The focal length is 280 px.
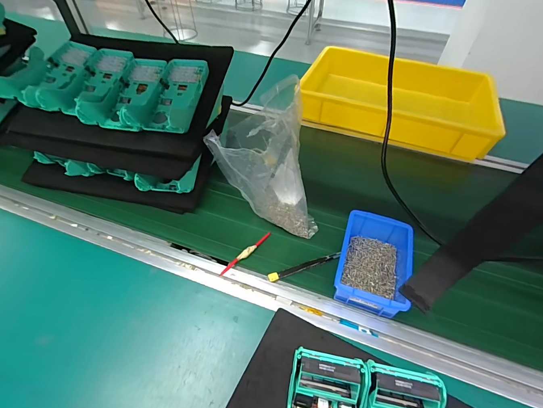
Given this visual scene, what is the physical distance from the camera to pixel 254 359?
356mm

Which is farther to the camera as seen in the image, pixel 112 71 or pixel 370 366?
pixel 112 71

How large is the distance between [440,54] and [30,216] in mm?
2064

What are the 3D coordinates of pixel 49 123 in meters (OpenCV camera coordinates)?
(-0.386, -0.141, 0.495)

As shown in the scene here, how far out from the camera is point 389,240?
47.7cm

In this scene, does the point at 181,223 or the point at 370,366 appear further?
the point at 181,223

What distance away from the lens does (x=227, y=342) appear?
377mm

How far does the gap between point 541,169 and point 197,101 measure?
0.453 meters

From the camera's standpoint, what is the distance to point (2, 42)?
60.0cm

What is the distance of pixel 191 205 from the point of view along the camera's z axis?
20.04 inches

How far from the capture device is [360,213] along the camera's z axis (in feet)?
1.498

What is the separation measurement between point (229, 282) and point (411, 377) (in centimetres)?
26.3

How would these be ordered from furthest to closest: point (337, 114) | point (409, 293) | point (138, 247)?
point (337, 114) → point (138, 247) → point (409, 293)

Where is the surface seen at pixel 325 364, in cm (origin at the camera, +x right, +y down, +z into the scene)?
(5.6, 16.6, 29.5)

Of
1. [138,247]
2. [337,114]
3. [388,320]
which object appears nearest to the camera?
[388,320]

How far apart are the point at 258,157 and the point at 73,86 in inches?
14.84

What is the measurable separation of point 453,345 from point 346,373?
0.619ft

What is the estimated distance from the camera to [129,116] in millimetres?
428

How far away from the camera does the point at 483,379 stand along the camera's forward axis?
36.4 centimetres

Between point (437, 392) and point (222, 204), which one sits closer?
point (437, 392)

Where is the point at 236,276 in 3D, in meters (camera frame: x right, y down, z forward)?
(-0.054, 0.111, 0.439)

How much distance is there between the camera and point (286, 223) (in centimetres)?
48.9

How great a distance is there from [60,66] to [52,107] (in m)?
0.129
